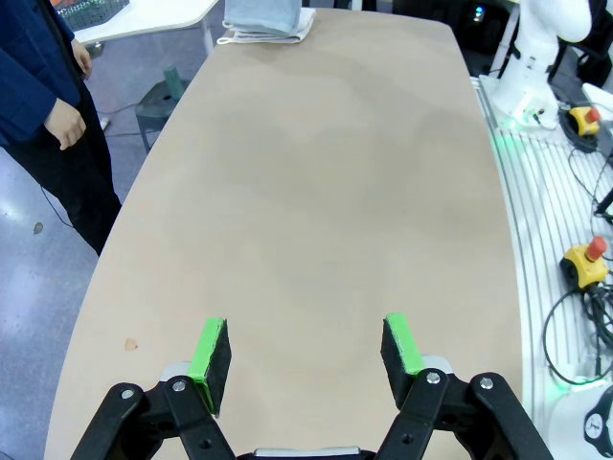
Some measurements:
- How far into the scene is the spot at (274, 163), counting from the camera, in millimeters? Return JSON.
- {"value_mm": 532}
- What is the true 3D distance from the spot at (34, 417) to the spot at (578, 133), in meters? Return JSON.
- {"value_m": 2.318}
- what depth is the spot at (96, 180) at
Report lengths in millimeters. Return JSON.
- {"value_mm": 886}
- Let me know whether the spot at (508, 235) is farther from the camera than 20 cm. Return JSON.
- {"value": true}
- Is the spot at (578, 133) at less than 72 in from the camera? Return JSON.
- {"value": true}
